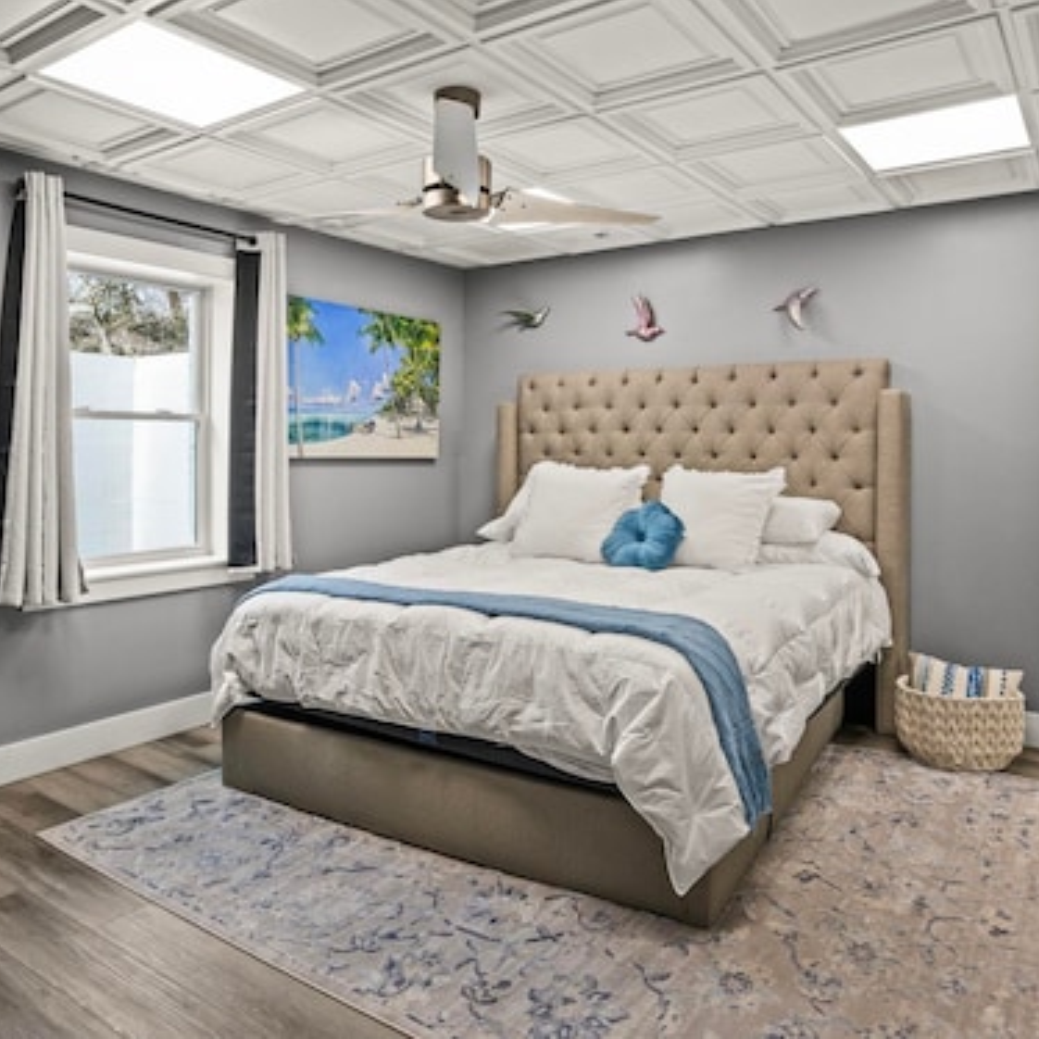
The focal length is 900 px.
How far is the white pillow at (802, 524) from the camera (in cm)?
414.8
